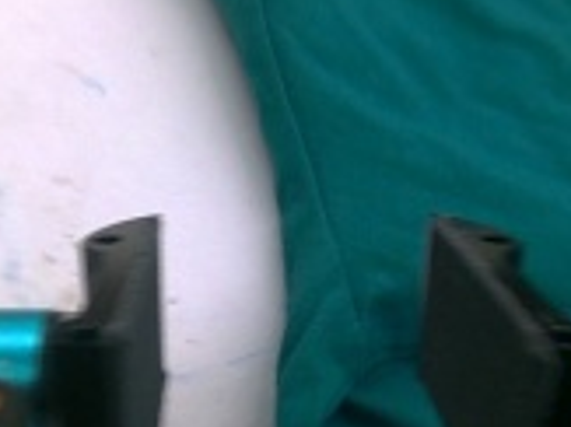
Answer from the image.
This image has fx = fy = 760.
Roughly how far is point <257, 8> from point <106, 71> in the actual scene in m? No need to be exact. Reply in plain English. Between point <257, 8> and point <106, 71>, the distance is 0.05 m.
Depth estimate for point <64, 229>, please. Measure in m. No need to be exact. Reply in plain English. Looking through the camera, point <64, 229> is about 0.18 m away.
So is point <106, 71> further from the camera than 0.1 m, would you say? Yes.
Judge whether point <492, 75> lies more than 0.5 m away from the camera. No.
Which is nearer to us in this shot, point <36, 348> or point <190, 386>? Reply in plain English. Point <36, 348> and point <190, 386> differ in depth, and the closer of them is point <36, 348>.
